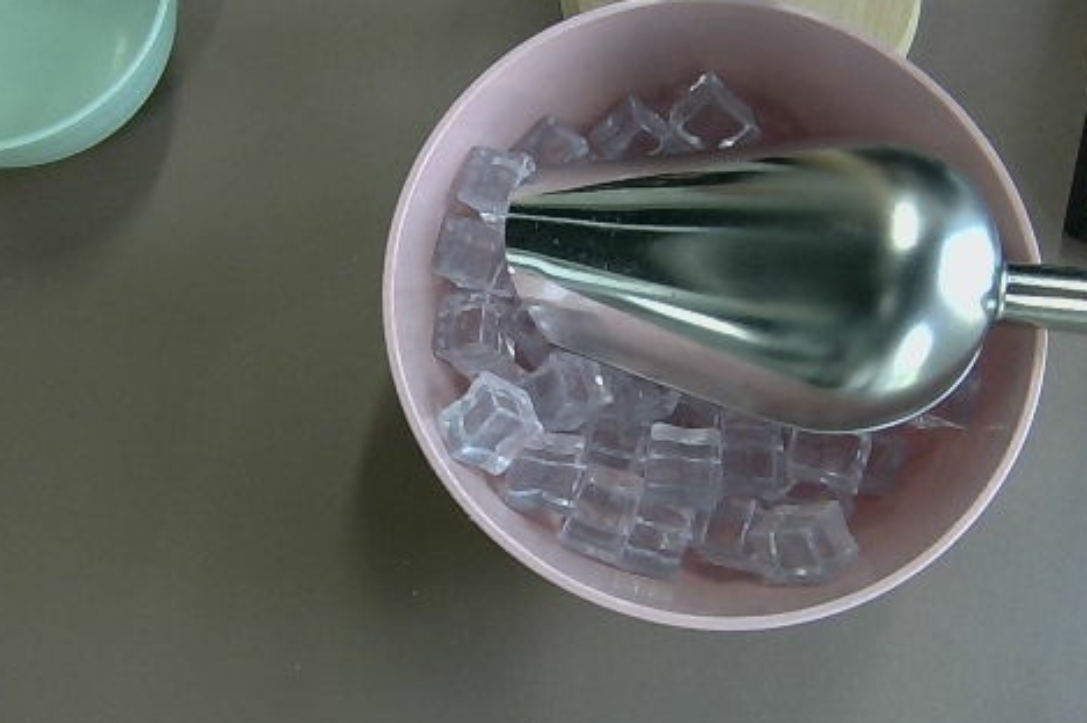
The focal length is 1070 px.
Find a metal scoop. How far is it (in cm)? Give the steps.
Pixel: (819, 290)
Opposite edges: (874, 147), (898, 419)
Apparent span = √((898 - 874)² + (419 - 147)²) = 273 px
True span ≈ 8.0 cm
Depth = focal length × true span / apparent span = 1070 × 8.0 / 273 = 31.4 cm
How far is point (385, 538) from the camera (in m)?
0.40
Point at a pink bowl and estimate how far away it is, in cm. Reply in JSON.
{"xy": [826, 84], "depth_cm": 35.9}
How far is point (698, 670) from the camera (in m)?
0.39
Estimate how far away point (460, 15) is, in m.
0.45
